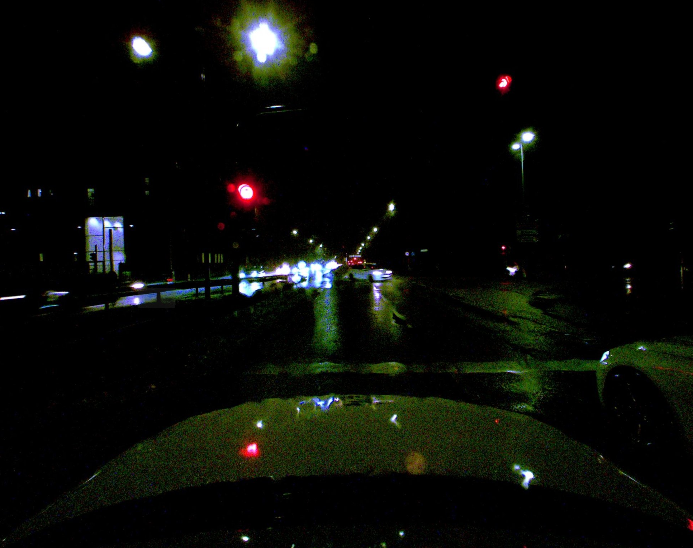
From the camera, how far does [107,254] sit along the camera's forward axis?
93.3 ft

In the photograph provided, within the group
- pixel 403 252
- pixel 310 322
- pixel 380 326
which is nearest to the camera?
pixel 380 326

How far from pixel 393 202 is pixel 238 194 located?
5155 centimetres

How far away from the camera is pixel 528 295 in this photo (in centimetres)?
1496

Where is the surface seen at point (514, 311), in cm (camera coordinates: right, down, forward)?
(504, 110, 1039)

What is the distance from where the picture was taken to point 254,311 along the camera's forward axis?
9716 mm

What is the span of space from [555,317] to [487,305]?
2905 mm

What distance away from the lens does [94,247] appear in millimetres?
27358

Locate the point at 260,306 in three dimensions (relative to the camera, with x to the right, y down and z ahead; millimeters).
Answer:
(-2650, 983, 10797)

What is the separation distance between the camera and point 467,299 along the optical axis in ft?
45.4

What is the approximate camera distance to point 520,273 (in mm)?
31131

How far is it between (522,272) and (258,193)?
28640 millimetres

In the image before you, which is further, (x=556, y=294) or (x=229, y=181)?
(x=556, y=294)

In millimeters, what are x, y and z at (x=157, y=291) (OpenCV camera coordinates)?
(-7297, 661, 13530)

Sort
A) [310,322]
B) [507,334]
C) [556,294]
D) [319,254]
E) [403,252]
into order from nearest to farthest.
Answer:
1. [507,334]
2. [310,322]
3. [556,294]
4. [319,254]
5. [403,252]

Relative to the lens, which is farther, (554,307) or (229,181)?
(554,307)

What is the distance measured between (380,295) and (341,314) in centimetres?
577

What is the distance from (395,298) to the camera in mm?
14671

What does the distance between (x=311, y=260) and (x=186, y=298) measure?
2800cm

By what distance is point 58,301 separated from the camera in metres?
9.71

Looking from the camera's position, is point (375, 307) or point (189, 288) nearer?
point (375, 307)

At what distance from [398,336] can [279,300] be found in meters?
6.21

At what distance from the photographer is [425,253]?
45.8 metres
